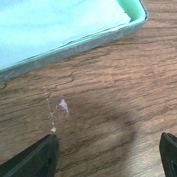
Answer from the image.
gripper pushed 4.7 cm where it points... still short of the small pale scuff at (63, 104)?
no
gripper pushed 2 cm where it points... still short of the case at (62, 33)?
yes
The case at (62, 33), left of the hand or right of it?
left
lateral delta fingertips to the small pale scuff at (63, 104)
left: 3.4 cm
